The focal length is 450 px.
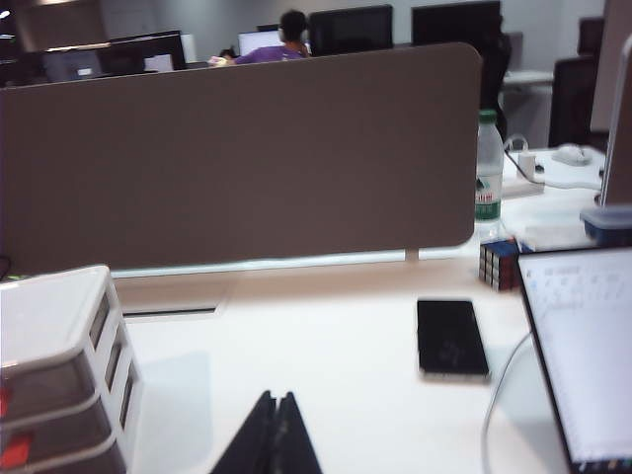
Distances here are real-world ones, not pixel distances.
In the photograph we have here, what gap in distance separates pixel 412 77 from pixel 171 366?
19.37 inches

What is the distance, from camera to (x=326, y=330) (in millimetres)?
590

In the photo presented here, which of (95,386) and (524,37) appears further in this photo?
(524,37)

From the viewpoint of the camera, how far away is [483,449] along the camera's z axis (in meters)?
0.399

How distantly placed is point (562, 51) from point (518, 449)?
11.325 feet

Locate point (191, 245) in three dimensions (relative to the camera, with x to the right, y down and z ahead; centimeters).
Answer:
(-22.3, 1.7, 76.6)

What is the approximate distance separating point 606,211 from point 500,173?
0.711 ft

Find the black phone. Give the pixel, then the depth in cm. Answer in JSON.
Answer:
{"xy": [451, 338], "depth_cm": 53.3}

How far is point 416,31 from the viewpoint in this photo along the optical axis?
212.2cm

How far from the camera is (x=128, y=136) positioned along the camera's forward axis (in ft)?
2.246

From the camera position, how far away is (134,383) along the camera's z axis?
19.31 inches

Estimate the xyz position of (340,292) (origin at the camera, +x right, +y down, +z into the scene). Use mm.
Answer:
(28, 86, 674)

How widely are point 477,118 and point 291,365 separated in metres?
0.426

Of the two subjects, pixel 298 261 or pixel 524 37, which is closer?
pixel 298 261

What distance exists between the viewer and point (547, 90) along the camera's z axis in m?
2.964

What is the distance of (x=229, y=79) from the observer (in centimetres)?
63.8

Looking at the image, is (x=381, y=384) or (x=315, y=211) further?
(x=315, y=211)

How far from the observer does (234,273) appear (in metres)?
0.765
